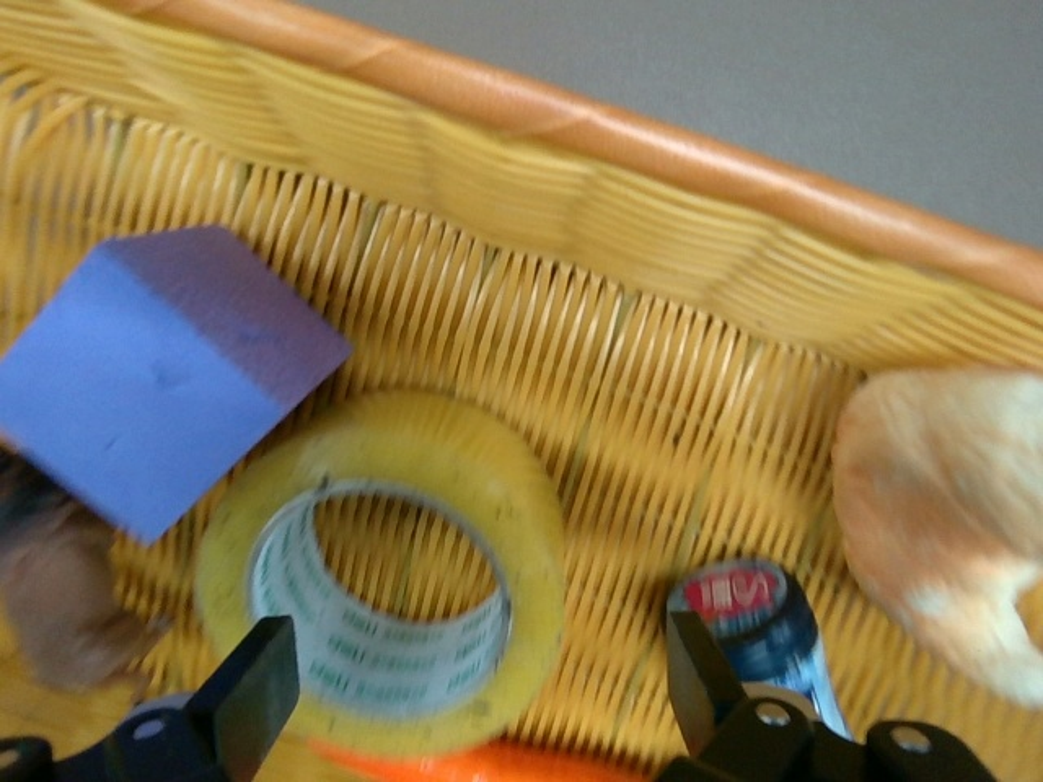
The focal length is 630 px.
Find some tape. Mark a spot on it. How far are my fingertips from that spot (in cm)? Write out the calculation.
Where the fingertips would meet: at (483, 623), depth ≈ 16.4 cm
Tape: at (393, 688), depth ≈ 21.3 cm
Forward = object depth - fingertip depth = 21.3 - 16.4 = 4.9 cm
Right of the fingertips ≈ -3.4 cm
Down from the fingertips ≈ 4.0 cm
Straight-line distance = sqrt(forward^2 + right^2 + down^2) = sqrt(4.9^2 + (-3.4)^2 + 4.0^2) = 7.2 cm
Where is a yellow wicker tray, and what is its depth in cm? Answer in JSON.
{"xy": [668, 302], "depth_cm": 20.3}
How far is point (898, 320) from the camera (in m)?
0.166
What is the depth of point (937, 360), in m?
0.166
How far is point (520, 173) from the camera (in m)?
0.155
